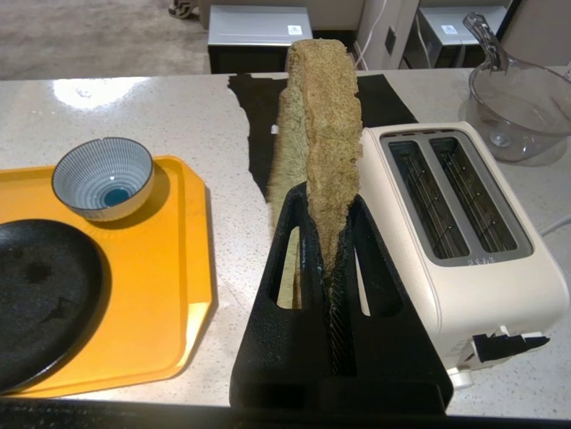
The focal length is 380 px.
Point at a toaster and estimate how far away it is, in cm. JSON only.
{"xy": [475, 264], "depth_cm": 29.6}
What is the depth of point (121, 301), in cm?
43.7
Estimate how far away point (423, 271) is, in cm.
28.8
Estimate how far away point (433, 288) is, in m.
0.282
